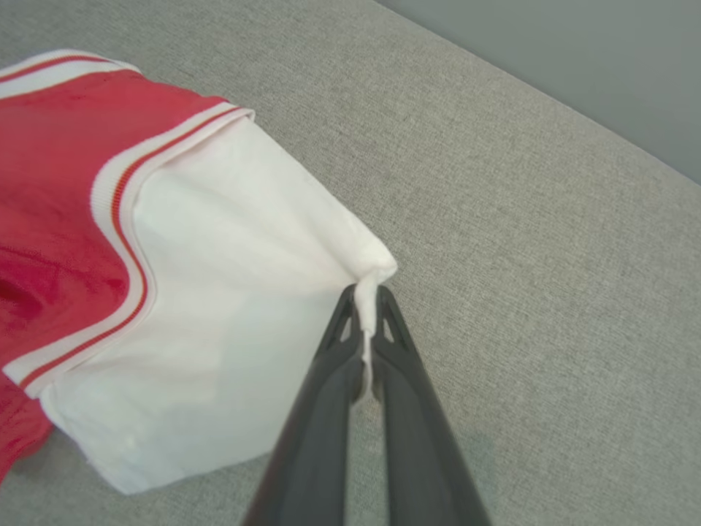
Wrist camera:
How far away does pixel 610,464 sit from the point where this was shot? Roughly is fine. 18 cm
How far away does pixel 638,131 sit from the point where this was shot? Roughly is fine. 38 cm
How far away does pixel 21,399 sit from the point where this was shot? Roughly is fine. 13 cm
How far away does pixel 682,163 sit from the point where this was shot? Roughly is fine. 38 cm
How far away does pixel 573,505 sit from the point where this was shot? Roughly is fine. 17 cm
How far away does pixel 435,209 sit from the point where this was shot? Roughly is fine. 19 cm
